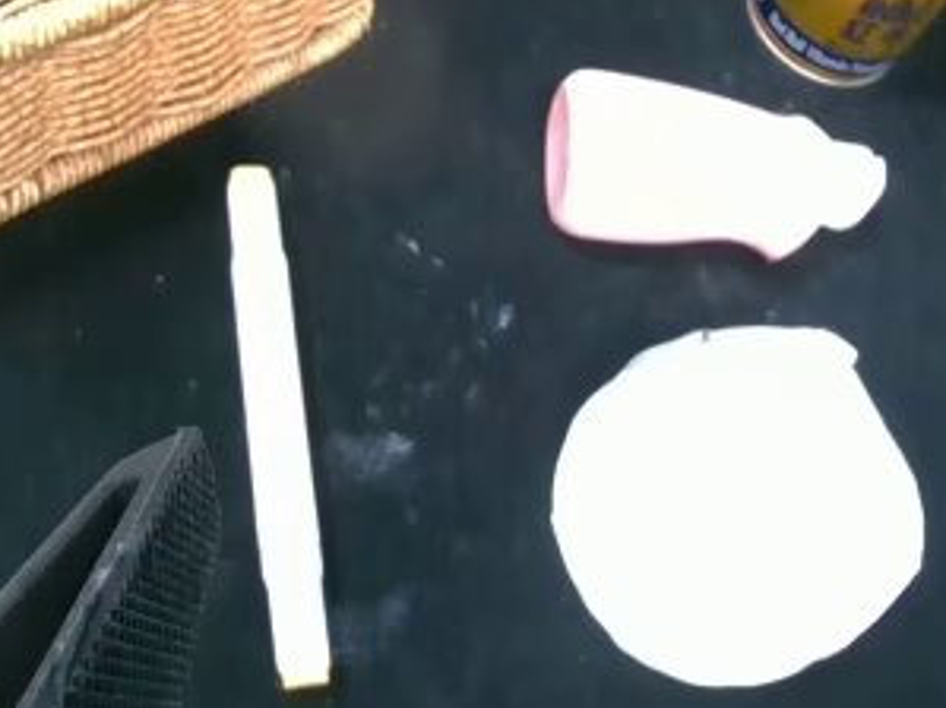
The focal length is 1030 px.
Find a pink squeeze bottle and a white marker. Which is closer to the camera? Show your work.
Pink squeeze bottle: pixel (678, 165), depth ≈ 32.3 cm
White marker: pixel (270, 374), depth ≈ 28.6 cm
Comparison: 28.6 < 32.3
Closer to the camera: white marker
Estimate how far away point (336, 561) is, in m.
0.286
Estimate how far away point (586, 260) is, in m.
0.336
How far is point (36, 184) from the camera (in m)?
0.288
